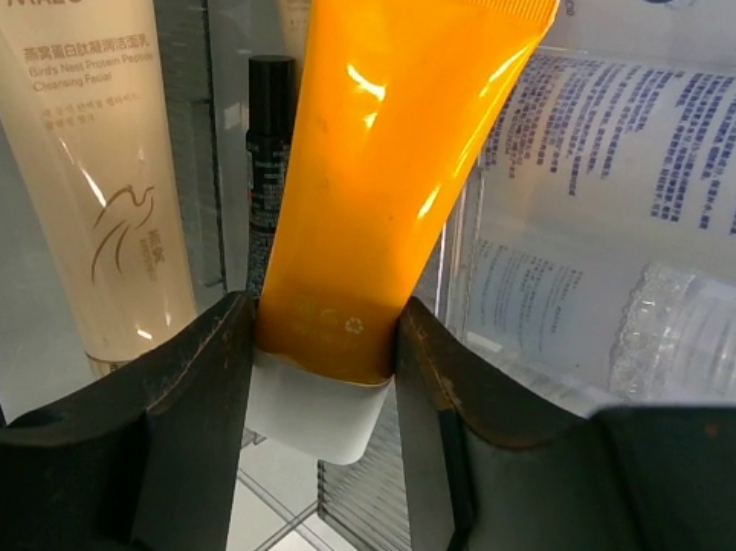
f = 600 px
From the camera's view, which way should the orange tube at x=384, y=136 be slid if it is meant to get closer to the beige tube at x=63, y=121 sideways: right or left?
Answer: left
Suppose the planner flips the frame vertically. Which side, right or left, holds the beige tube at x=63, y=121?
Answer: left
